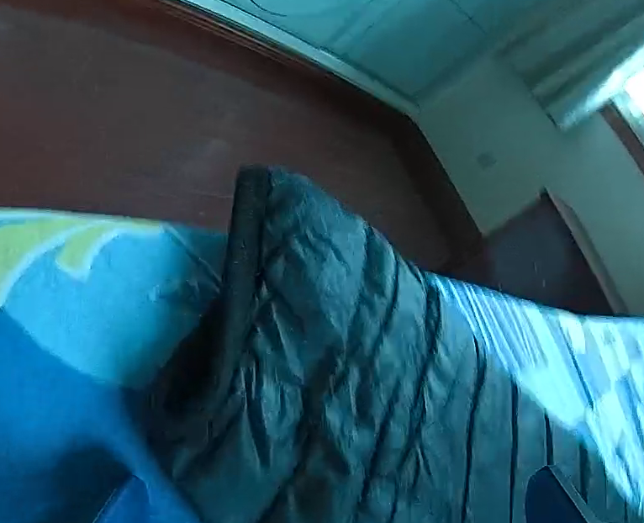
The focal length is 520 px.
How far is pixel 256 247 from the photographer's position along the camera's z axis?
0.150 metres

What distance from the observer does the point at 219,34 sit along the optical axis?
1.634 m

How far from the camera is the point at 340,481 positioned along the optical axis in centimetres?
13.0

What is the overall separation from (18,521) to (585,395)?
16.59 inches

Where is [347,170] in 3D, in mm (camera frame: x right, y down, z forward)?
(86, -312, 1748)

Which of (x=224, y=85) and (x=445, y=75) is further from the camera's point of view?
(x=445, y=75)

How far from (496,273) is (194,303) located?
1.653m

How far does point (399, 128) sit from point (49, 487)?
91.31 inches

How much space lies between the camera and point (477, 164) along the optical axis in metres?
2.082

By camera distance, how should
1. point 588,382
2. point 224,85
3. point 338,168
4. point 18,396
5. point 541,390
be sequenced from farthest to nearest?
point 338,168 > point 224,85 > point 588,382 > point 541,390 > point 18,396

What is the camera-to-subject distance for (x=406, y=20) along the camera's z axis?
6.033 ft

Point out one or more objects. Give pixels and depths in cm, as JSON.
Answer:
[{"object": "jacket", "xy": [376, 415], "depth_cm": 15.1}]

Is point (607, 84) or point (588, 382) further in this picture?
point (607, 84)

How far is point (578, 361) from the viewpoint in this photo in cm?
41.8

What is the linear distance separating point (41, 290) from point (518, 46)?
2.259m

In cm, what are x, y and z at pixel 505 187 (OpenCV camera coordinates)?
(73.4, -31.2, 198.8)

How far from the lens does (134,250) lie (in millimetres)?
140

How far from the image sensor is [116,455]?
4.16 inches
